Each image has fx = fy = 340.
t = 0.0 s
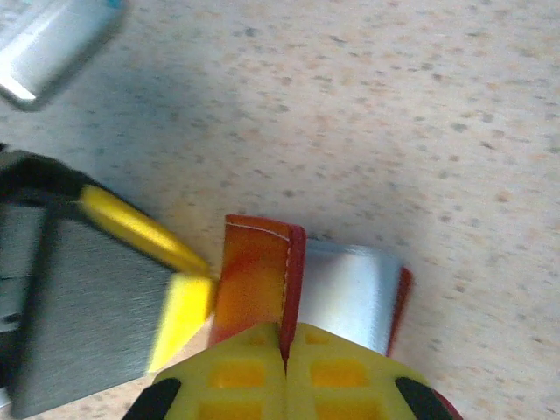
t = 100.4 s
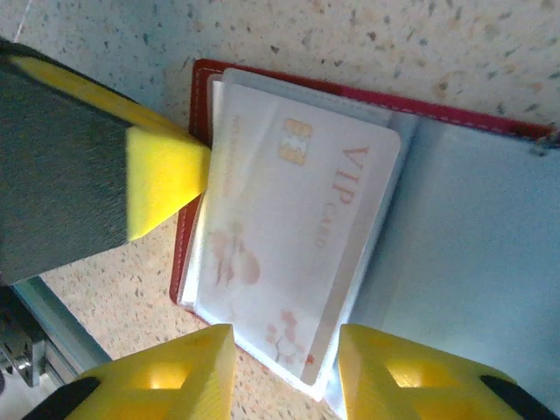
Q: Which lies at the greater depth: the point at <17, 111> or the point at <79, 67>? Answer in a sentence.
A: Checking the point at <17, 111> against the point at <79, 67>, the farther from the camera turns out to be the point at <79, 67>.
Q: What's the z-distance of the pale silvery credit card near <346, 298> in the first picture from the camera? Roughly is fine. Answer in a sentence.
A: The camera's distance to the pale silvery credit card near <346, 298> in the first picture comes out to 14 centimetres.
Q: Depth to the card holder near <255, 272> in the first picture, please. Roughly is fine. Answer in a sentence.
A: As far as I can tell, the card holder near <255, 272> in the first picture is 13 centimetres from the camera.
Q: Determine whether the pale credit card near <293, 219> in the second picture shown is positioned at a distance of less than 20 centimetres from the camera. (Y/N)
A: Y.
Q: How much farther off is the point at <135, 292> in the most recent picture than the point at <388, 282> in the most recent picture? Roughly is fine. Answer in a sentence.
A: Behind the point at <388, 282> in the most recent picture, at a greater camera distance, sits the point at <135, 292> in the most recent picture, by 9 centimetres.
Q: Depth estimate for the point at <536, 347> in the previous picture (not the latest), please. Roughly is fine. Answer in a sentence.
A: The point at <536, 347> in the previous picture (not the latest) lies at roughly 12 centimetres from the camera.
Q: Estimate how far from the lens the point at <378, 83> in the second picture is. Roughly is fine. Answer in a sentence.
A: From where the picture was taken, the point at <378, 83> in the second picture is about 9 centimetres away.
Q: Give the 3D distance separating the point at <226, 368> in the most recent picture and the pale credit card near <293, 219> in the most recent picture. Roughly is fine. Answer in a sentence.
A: In the real scene, the point at <226, 368> in the most recent picture and the pale credit card near <293, 219> in the most recent picture are separated by 4 centimetres, point to point.
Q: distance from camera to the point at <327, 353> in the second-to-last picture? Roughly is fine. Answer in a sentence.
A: The camera is separated from the point at <327, 353> in the second-to-last picture by 7 centimetres.
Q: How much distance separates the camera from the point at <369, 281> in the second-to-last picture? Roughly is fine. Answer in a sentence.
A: From where the picture was taken, the point at <369, 281> in the second-to-last picture is about 14 centimetres away.
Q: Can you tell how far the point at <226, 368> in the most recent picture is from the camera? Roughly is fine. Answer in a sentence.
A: Along the camera's viewing axis, the point at <226, 368> in the most recent picture is 8 centimetres out.
